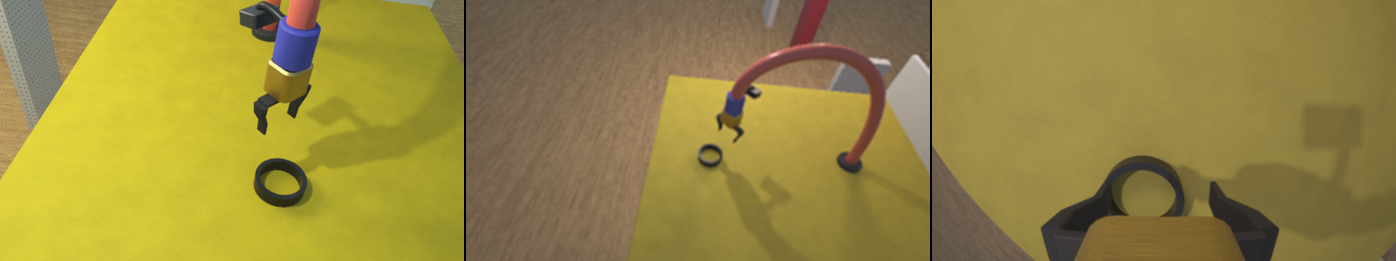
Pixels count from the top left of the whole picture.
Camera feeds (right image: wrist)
How far left or right should I steer the arm to line up with the roll of tape? Tell me briefly.
=> About 0.009 metres to the left.
Quick check: fingertips to the roll of tape, along the approach axis, how far? Tell me briefly.
=> 0.081 metres ahead.
